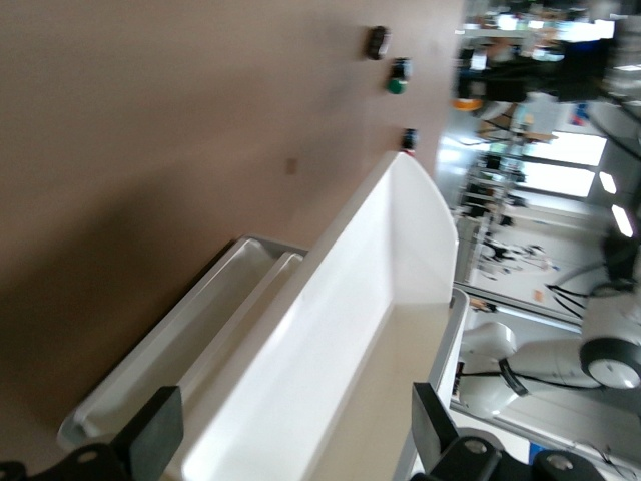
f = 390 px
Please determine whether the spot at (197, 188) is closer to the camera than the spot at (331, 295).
No
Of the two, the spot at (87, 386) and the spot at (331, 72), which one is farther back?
spot at (331, 72)
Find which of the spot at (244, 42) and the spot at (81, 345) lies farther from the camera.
spot at (244, 42)
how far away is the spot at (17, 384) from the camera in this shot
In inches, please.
11.7
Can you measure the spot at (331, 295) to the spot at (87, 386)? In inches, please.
9.7
